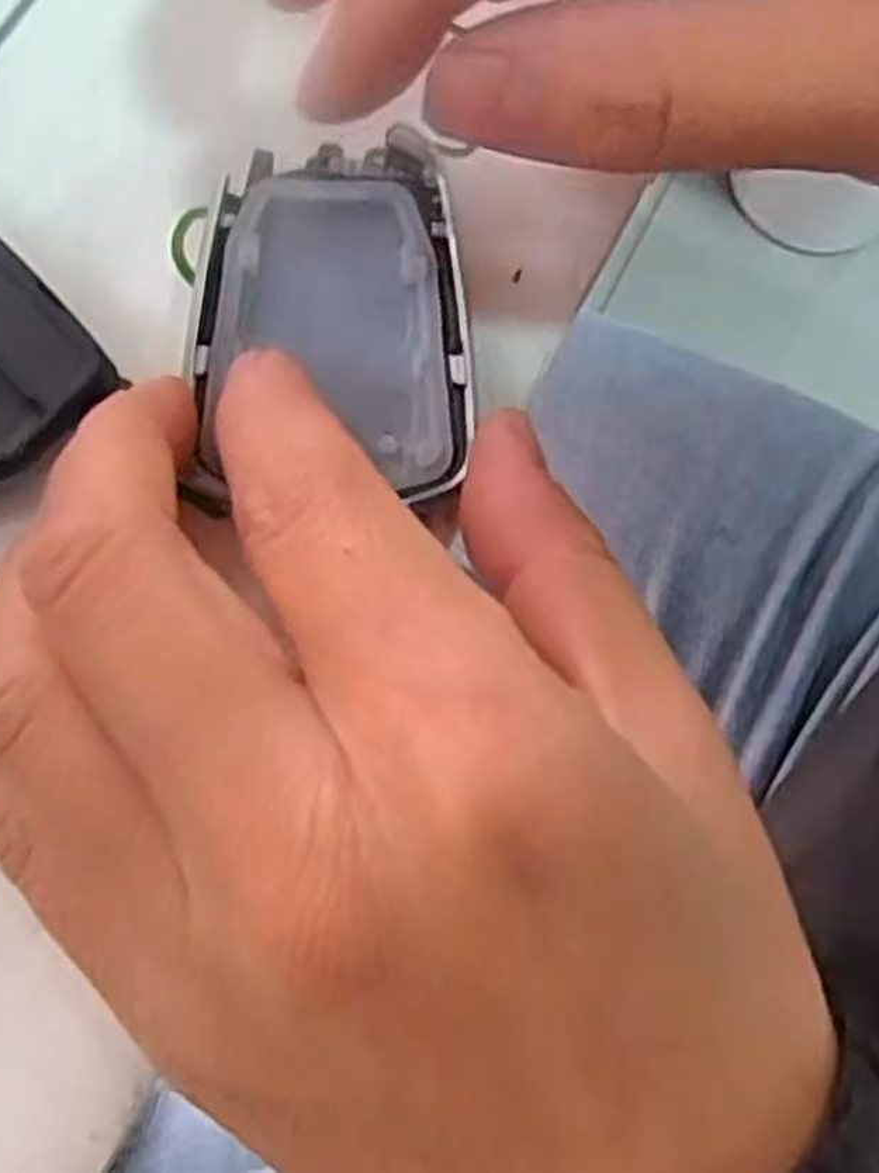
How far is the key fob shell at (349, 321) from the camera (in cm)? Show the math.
Opposite edges: (409, 127), (412, 509)
Real span ≈ 5.7 cm
Span in pixels = sqrt((412 - 409)^2 + (509 - 127)^2) = 382 px
Focal length ≈ 1060 px
Depth = focal length * real span / span in pixels = 1060 * 5.7 / 382 = 15.8 cm
